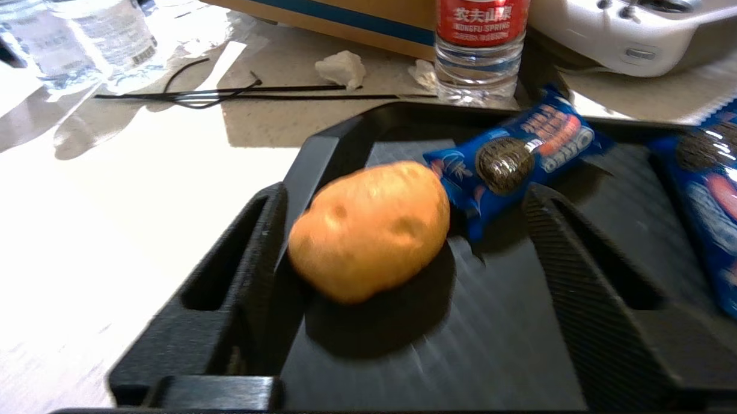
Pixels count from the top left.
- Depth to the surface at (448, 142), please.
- Approximately 0.30 m.
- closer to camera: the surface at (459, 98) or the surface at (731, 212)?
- The surface at (731, 212) is in front.
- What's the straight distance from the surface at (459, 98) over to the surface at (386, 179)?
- roughly 0.16 m
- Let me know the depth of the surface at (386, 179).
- The depth is 0.20 m.
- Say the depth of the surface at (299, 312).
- I'd estimate 0.22 m.
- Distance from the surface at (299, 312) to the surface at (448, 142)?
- About 0.17 m apart.
